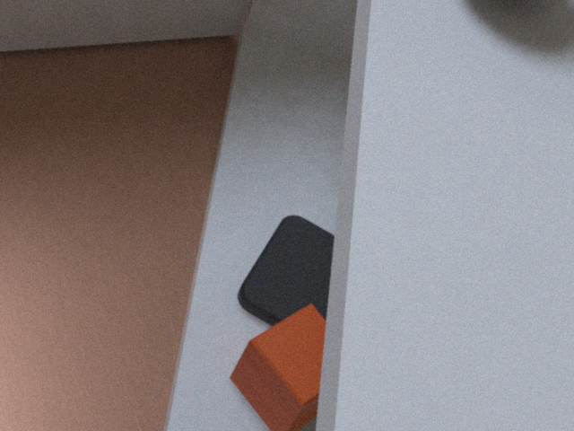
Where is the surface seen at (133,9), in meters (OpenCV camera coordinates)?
(-0.090, -0.120, 0.637)

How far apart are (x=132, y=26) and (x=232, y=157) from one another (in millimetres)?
106

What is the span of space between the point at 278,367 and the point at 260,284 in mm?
72

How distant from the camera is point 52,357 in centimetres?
52.6

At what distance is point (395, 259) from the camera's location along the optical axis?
0.823 feet

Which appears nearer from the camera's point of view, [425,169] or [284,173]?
[425,169]

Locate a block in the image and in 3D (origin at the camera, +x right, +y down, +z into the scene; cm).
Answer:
(284, 371), at (-0.1, 7.1, 49.7)

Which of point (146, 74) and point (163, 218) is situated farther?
point (146, 74)

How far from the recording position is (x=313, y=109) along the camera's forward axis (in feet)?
2.154

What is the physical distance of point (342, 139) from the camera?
0.649 meters

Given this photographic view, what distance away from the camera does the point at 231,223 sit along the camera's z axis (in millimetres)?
588

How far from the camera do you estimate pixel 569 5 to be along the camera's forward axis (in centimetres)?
32.9

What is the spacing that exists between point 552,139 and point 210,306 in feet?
0.955

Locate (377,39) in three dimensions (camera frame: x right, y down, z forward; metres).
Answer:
(0.024, -0.047, 0.294)

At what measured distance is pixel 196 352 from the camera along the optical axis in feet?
1.755

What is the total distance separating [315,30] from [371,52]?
38.9 centimetres

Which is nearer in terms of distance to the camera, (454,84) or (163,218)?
(454,84)

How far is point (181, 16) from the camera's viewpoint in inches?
25.90
